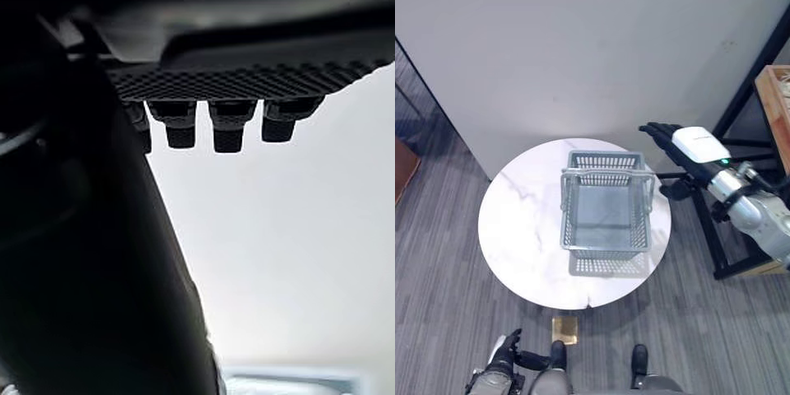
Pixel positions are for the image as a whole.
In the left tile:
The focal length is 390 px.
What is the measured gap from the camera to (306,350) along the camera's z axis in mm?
689

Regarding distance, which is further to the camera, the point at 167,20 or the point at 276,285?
the point at 276,285

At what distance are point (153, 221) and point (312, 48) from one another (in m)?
0.038

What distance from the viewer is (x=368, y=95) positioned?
59.0cm

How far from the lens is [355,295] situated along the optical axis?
644mm

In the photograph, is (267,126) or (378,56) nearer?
(378,56)

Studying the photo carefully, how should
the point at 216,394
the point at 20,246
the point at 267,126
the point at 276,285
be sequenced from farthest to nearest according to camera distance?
1. the point at 276,285
2. the point at 267,126
3. the point at 216,394
4. the point at 20,246

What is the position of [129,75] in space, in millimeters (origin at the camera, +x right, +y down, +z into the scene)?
(-12, -23, 74)

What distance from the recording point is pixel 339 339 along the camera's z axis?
666 millimetres

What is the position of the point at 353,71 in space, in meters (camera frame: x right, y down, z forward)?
(0.030, -0.024, 0.076)

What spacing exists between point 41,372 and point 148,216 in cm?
3.0

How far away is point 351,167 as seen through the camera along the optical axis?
613 millimetres

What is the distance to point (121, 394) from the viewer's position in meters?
0.064

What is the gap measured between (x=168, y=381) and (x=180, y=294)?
0.015 metres

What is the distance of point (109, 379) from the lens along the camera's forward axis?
0.206 feet

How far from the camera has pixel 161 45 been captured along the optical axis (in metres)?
0.064

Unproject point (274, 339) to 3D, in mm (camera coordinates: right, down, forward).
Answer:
(144, 264, 706)

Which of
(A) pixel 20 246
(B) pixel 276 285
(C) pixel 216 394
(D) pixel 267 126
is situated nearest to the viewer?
(A) pixel 20 246

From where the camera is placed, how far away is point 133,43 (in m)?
0.063

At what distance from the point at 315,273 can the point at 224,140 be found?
1.770ft

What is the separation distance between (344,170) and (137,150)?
603mm

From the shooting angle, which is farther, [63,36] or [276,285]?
[276,285]

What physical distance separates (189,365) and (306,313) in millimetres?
664
